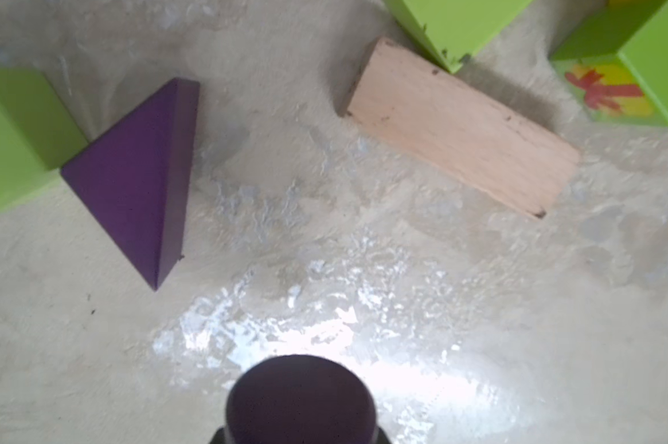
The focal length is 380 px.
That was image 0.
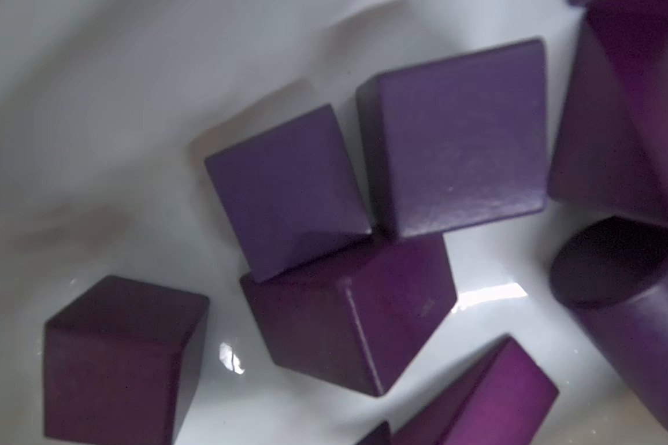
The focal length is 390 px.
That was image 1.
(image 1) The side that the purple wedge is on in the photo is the right.
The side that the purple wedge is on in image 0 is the left.
